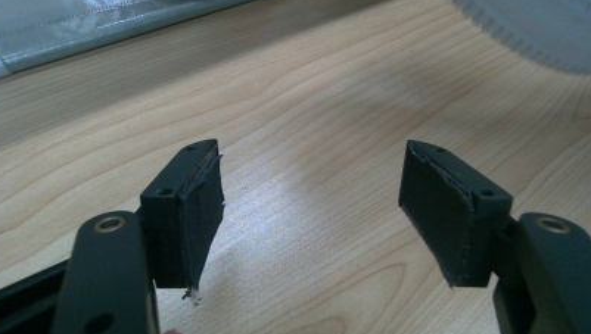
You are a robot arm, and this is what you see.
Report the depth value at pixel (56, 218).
138 millimeters.
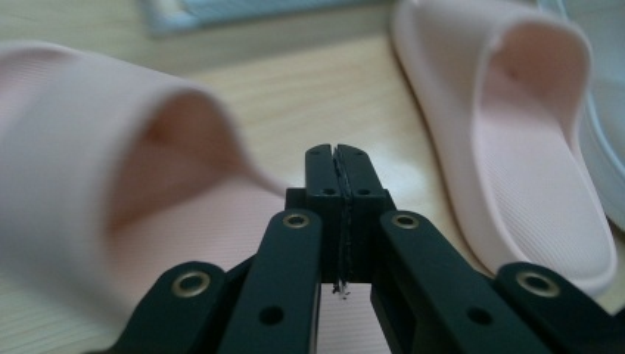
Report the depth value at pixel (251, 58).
240 millimeters.
